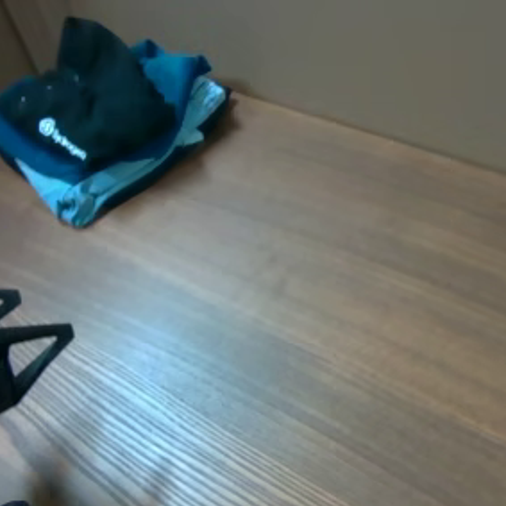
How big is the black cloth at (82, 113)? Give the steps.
Real size ≈ 17.4 cm
Endpoints: (50, 152), (132, 56)
Size in pixels = √((132 − 50)² + (152 − 56)²) = 126 px
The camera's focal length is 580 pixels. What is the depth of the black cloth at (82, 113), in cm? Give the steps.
Distance from the camera = focal length × real size ÷ size in pixels = 580 × 17.4 ÷ 126 = 80.1 cm
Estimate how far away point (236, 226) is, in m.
0.78
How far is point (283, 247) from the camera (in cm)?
74.9
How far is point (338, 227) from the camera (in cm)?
76.6
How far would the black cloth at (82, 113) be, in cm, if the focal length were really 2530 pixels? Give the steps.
Distance from the camera = focal length × real size ÷ size in pixels = 2530 × 17.4 ÷ 126 = 349.4 cm
